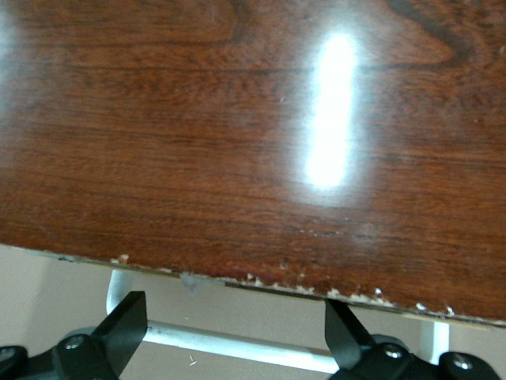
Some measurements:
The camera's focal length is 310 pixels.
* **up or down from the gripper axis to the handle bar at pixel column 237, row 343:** down
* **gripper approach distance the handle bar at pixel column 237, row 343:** 0.8 centimeters
